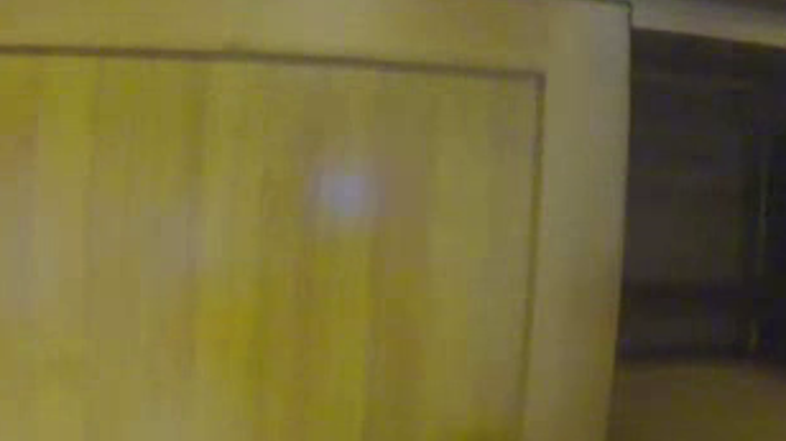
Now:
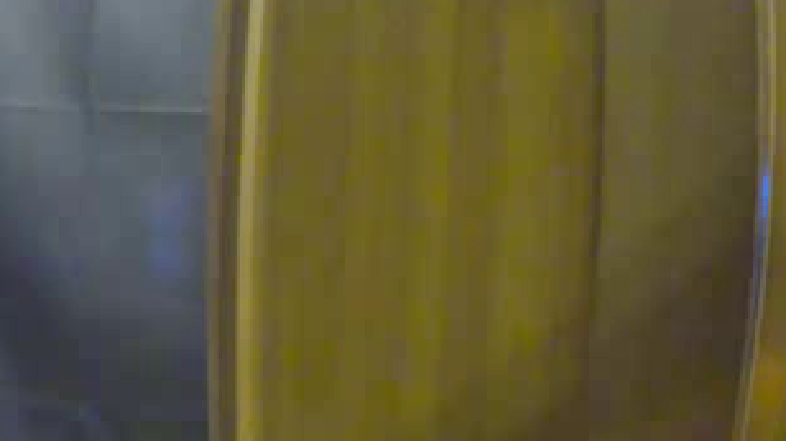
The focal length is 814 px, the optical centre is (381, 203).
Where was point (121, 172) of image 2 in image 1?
out of view
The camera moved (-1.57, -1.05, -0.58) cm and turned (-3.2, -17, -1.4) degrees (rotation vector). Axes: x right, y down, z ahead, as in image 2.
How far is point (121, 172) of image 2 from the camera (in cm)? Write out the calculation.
In image 1: out of view, so can't triangulate
Depth ≈ 85.3 cm
